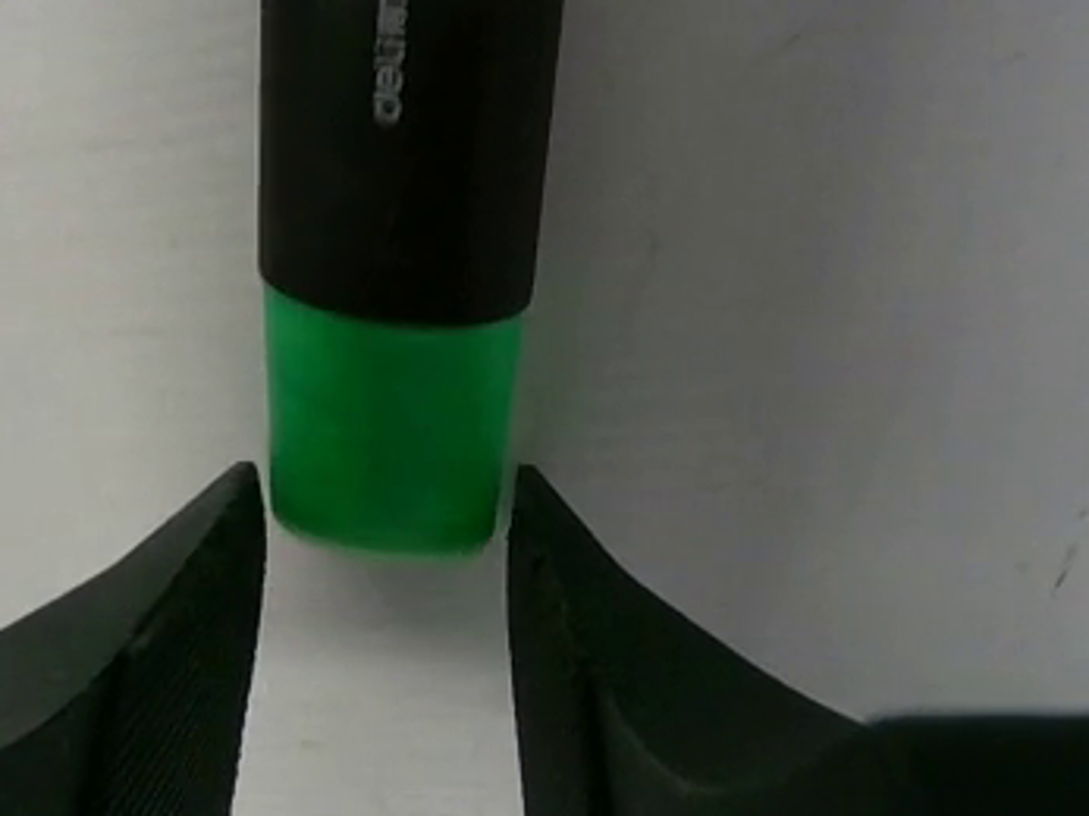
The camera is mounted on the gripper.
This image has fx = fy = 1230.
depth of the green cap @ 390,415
12cm
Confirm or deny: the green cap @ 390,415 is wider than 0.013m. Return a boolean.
True
